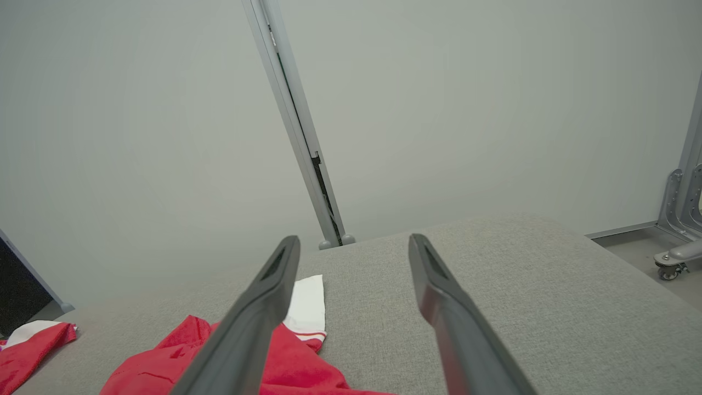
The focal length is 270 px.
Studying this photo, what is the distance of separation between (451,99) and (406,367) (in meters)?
0.617

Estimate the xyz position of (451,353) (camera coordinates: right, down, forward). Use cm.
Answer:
(2.4, 3.3, 6.6)

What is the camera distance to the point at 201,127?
677 mm

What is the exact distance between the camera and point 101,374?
13.47 inches

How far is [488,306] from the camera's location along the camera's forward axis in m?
0.298

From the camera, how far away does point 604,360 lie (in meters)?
0.221

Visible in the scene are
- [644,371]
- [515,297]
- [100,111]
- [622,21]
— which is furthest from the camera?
[100,111]

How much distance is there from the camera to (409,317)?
308mm

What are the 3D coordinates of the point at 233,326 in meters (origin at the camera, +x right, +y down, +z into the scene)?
(-0.029, 0.027, 0.067)

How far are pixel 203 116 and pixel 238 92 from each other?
11.0cm

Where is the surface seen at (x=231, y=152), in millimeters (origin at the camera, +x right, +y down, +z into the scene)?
(-315, -174, 706)

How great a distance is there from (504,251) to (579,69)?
555 mm

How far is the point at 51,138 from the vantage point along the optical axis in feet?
2.208

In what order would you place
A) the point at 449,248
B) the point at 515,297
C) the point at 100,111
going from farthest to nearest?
the point at 100,111 > the point at 449,248 > the point at 515,297

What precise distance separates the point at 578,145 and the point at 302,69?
0.726m

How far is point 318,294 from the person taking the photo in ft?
1.216

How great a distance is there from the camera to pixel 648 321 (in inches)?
9.53

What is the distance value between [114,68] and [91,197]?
0.368 metres

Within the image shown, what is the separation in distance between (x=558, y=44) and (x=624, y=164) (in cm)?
38.2

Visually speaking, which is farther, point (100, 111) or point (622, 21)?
point (100, 111)

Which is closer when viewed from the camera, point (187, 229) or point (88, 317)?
point (88, 317)

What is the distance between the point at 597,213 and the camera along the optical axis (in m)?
0.768

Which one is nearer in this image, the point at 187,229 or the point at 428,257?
the point at 428,257
